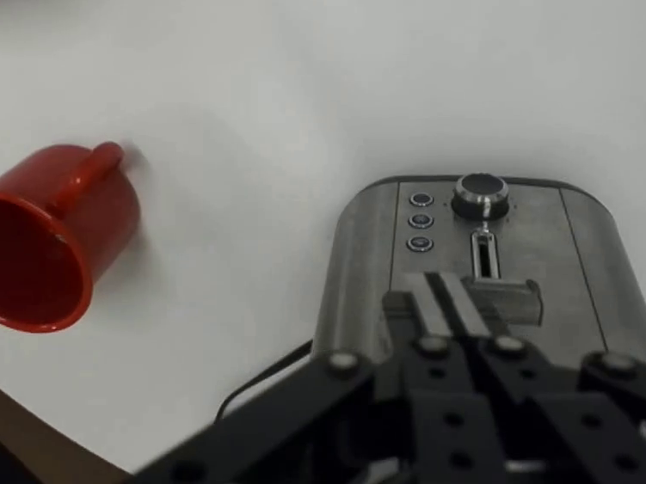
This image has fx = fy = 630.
Let me know whether the point at (95, 158) is farther from the camera than 6 in. Answer: Yes
What distance separates the point at (294, 245) from the lever at (521, 303) (inches)? Just the number. Answer: 6.8
What distance separates the lever at (521, 303) from the camera (inches)? Just the number. Answer: 10.1
